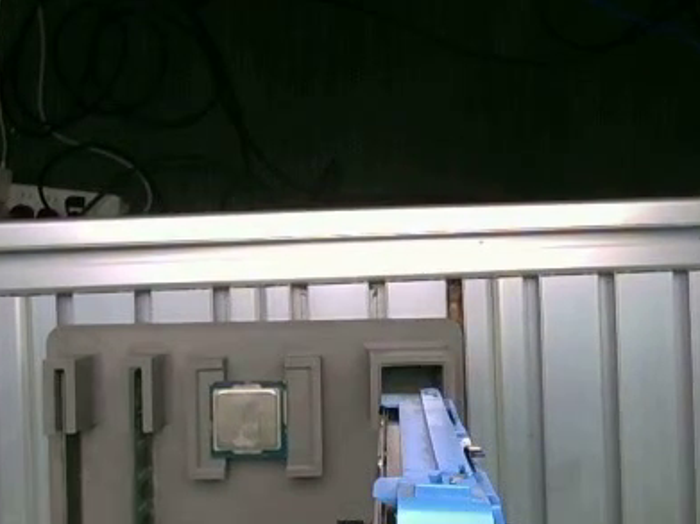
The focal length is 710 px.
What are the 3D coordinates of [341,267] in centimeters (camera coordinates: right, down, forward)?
(-0.4, 0.3, 36.5)

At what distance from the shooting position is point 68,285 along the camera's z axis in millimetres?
368

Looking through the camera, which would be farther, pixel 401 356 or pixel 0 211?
pixel 0 211

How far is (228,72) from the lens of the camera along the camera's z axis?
1216 millimetres

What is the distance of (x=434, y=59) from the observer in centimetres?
120.9

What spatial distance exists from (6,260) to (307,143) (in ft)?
2.86

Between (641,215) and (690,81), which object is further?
(690,81)

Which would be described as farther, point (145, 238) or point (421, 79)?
point (421, 79)

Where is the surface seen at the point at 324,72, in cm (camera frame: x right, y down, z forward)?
(-4.1, -32.1, 121.2)

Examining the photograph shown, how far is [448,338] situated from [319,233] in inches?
3.34

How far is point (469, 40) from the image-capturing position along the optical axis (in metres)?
1.21

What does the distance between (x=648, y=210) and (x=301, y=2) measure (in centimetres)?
97.6

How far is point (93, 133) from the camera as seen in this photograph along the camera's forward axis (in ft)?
4.01

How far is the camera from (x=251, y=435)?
34.4 cm

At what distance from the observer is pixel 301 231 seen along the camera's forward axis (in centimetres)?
36.6

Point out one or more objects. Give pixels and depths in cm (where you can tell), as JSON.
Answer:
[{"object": "grey tray", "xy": [179, 349], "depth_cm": 35.4}, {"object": "disk", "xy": [428, 465]}]

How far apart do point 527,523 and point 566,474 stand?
0.03 metres

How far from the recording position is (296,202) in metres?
1.21
